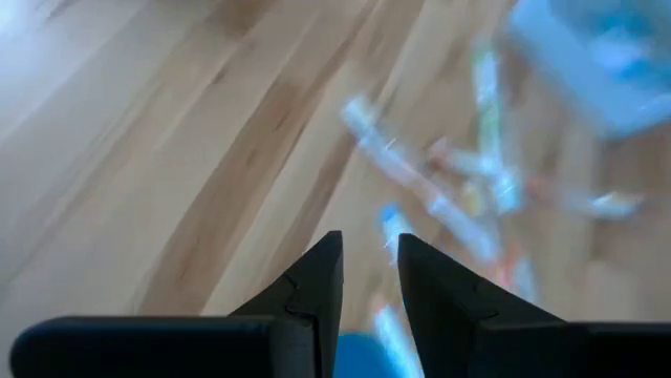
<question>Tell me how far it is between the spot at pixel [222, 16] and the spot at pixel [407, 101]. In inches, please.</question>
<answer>7</answer>
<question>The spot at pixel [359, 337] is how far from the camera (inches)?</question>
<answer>9</answer>
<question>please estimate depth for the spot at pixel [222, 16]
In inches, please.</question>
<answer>12</answer>
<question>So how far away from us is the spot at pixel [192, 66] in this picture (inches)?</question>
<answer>11</answer>
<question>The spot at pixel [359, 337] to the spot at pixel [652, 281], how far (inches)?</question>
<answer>11</answer>
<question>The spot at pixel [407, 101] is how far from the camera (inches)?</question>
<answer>12</answer>
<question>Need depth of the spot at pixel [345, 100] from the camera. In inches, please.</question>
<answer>12</answer>
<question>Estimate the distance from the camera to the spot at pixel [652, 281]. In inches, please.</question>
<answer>12</answer>
